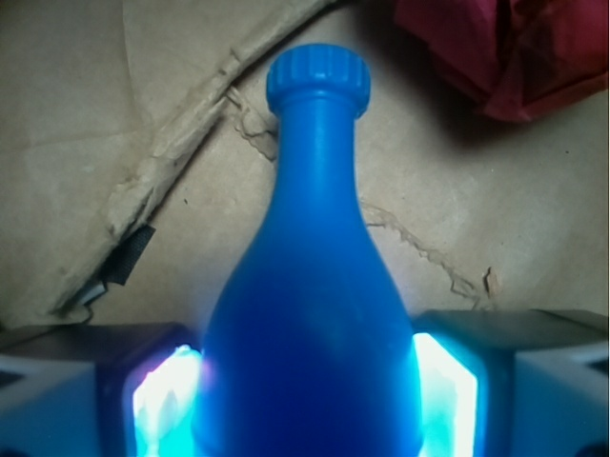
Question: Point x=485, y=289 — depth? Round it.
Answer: 7 cm

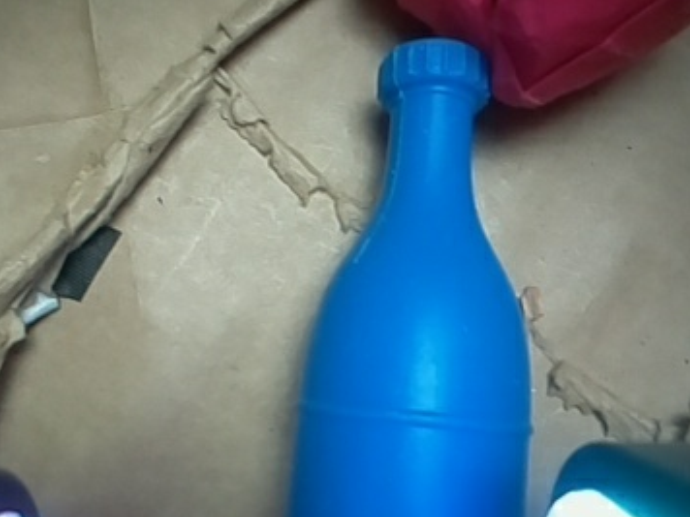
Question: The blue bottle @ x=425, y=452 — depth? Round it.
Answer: 8 cm

